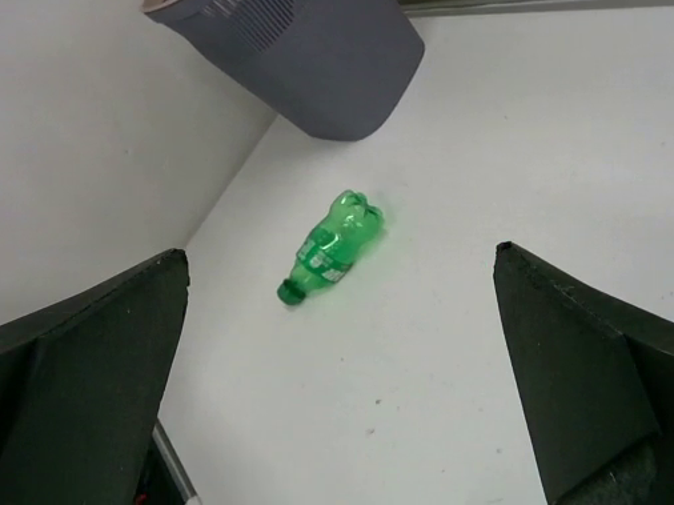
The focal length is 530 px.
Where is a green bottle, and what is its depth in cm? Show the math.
Pixel: (352, 224)
Edges: (308, 235), (348, 269)
Size in pixels = √((348 - 308)² + (269 - 235)²) = 52 px
Actual size ≈ 5.9 cm
Distance from the camera = focal length × actual size / size in pixels = 530 × 5.9 / 52 = 60.1 cm
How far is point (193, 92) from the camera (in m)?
0.882
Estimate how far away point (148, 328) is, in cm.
12.0
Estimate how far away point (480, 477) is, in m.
0.401
